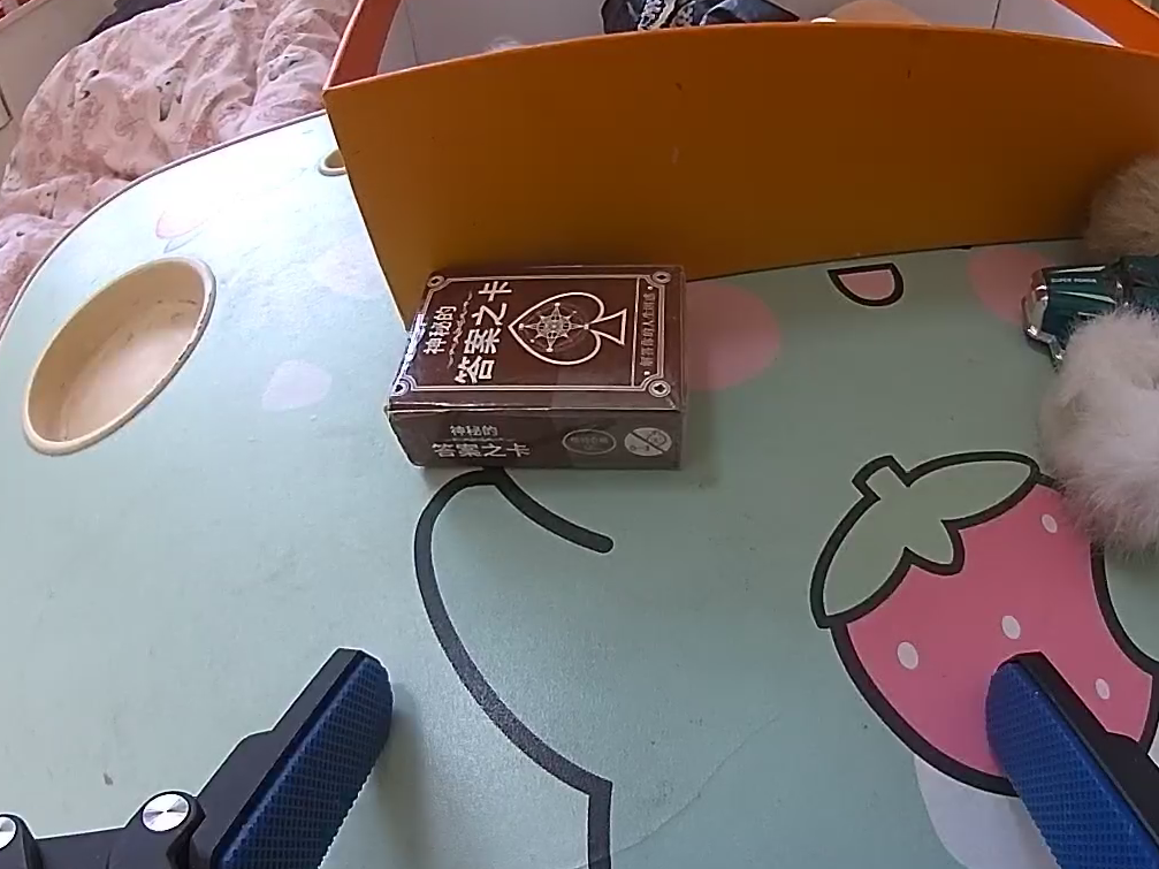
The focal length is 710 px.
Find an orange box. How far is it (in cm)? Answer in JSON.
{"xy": [783, 147], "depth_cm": 13.9}
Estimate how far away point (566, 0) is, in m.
0.200
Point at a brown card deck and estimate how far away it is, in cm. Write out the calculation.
Position in the image: (547, 366)
Endpoints: (398, 367), (685, 367)
Size in pixels = 685 - 398 = 287 px
Physical size ≈ 5.4 cm
Depth = focal length × physical size / size in pixels = 710 × 5.4 / 287 = 13.4 cm
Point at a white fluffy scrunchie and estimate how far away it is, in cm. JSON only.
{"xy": [1145, 441], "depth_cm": 11.1}
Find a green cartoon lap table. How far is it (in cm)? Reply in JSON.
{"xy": [230, 608], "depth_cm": 11.9}
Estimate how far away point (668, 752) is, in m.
0.107
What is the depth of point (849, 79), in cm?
12.6
